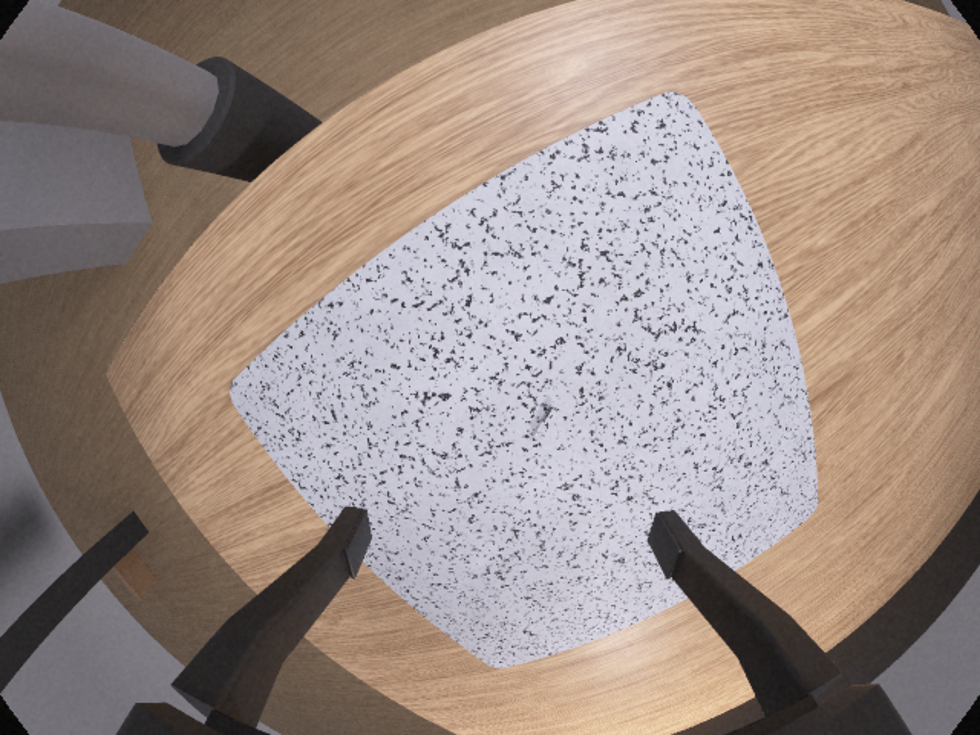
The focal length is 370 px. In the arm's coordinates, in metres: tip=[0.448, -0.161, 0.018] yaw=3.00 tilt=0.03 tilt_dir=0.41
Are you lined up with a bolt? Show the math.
Bolt: pixel (542, 420)
Going straight down, the gripper lands at: (510, 413)
Gap right in the image ≈ 0.021 m
Gap up in the image ≈ -0.002 m
Image right, in the arm's axes = (cos(yaw), sin(yaw)) = (cos(3.00), sin(3.00)) = (-0.990, 0.141)
Image up, in the arm's axes = (-sin(yaw), cos(yaw)) = (-0.141, -0.990)
Move = gap right · image right + gap up · image up = 0.021 · (-0.990, 0.141) + (-0.002) · (-0.141, -0.990) = (-0.021, 0.005) m
Target = tip + move = (0.448, -0.161) + (-0.021, 0.005) = (0.427, -0.156) m
Length of the move = √((-0.021)² + 0.005²) = 0.022 m
Lined up (within 0.02 m)? 0.022 ≥ 0.02, so no
